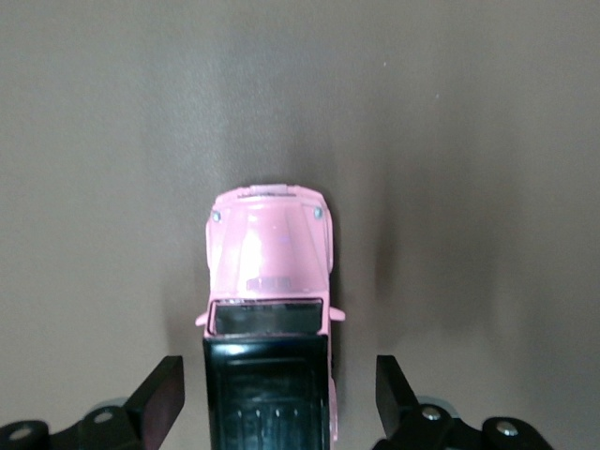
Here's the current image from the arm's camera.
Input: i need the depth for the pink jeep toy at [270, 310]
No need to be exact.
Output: Approx. 13cm.
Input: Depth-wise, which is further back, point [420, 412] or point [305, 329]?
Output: Point [305, 329].
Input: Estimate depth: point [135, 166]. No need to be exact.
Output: Approx. 16cm.
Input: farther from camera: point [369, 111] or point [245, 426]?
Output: Point [369, 111].
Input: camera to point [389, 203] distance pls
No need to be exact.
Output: Approx. 16cm.
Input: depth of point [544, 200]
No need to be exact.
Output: Approx. 16cm.
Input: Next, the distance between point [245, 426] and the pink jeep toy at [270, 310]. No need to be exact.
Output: Approx. 4cm.
